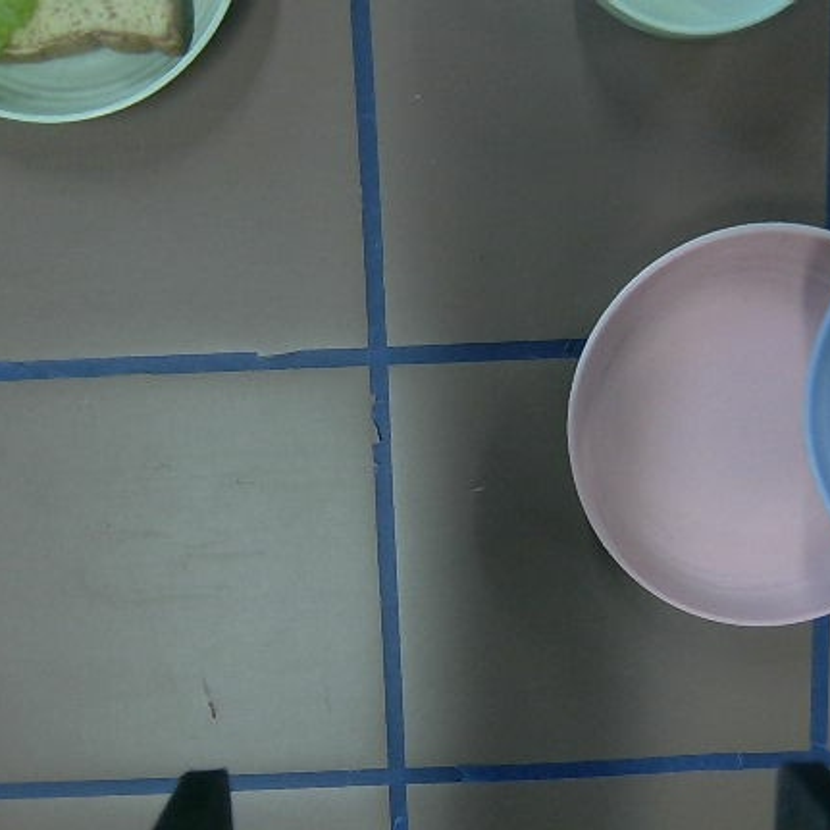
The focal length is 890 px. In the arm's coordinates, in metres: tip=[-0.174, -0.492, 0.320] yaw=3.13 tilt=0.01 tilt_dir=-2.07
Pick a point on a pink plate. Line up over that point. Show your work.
Pink plate: pixel (700, 495)
Going straight down, the gripper lands at: (452, 511)
Offset right in the picture: about 0.131 m
Offset up in the picture: about 0.008 m
Picture right, in the arm's axes = (cos(yaw), sin(yaw)) = (cos(3.13), sin(3.13)) = (-1.000, 0.012)
Picture up, in the arm's axes = (-sin(yaw), cos(yaw)) = (-0.012, -1.000)
Move = offset right * picture right + offset up * picture up = 0.131 * (-1.000, 0.012) + 0.008 * (-0.012, -1.000) = (-0.131, -0.006) m
Target = tip + move = (-0.174, -0.492) + (-0.131, -0.006) = (-0.305, -0.498) m
Distance to move = sqrt((-0.131)^2 + (-0.006)^2) = 0.131 m
Lined up before the move (within 0.02 m)? 0.131 >= 0.02, so no
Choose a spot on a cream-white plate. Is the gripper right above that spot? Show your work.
Cream-white plate: pixel (91, 85)
Going straight down, the gripper lands at: (452, 511)
Offset right in the picture: about -0.176 m
Offset up in the picture: about 0.219 m
Picture right, in the arm's axes = (cos(yaw), sin(yaw)) = (cos(3.13), sin(3.13)) = (-1.000, 0.012)
Picture up, in the arm's axes = (-sin(yaw), cos(yaw)) = (-0.012, -1.000)
Move = offset right * picture right + offset up * picture up = -0.176 * (-1.000, 0.012) + 0.219 * (-0.012, -1.000) = (0.173, -0.221) m
Target = tip + move = (-0.174, -0.492) + (0.173, -0.221) = (-0.001, -0.713) m
Distance to move = sqrt(0.173^2 + (-0.221)^2) = 0.281 m
Lined up (within 0.02 m)? 0.281 >= 0.02, so no
